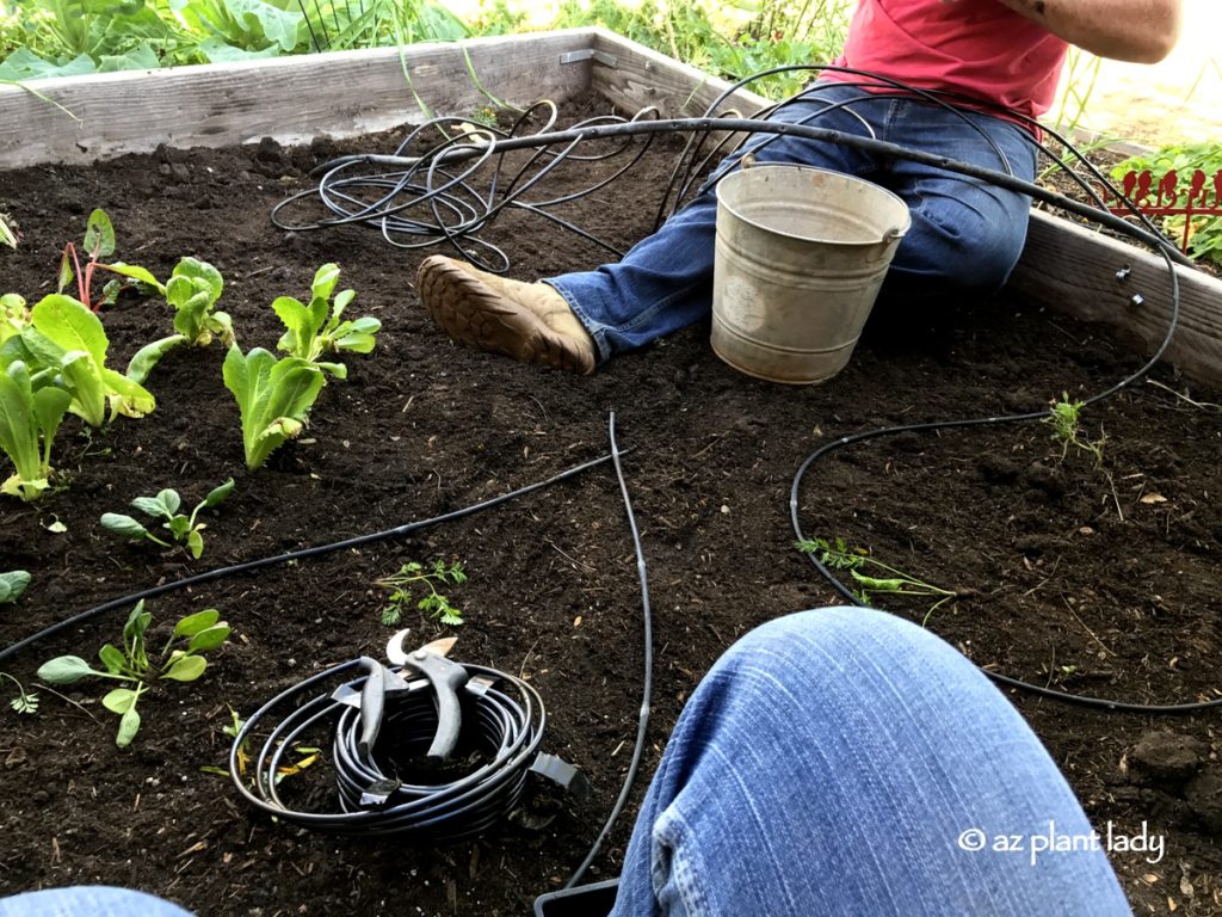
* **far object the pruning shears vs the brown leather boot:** the brown leather boot
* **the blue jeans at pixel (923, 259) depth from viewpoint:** 1.81 m
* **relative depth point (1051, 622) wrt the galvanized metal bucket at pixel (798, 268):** -0.22 m
